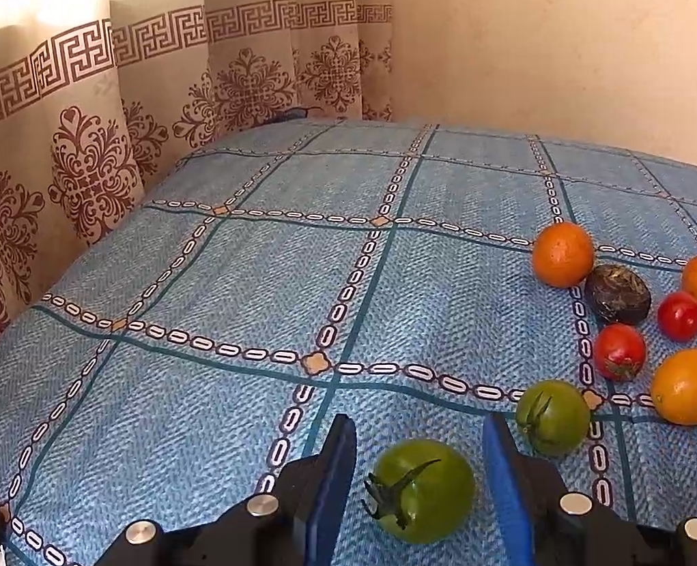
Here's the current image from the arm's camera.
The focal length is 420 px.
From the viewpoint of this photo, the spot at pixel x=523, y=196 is 31 centimeters away.
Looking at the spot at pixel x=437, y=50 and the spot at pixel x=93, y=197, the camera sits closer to the spot at pixel x=93, y=197.
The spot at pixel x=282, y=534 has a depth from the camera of 7 centimeters.
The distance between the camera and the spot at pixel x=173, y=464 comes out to 15 centimeters.
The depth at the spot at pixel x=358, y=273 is 24 centimeters.
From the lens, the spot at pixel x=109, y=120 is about 32 centimeters away.
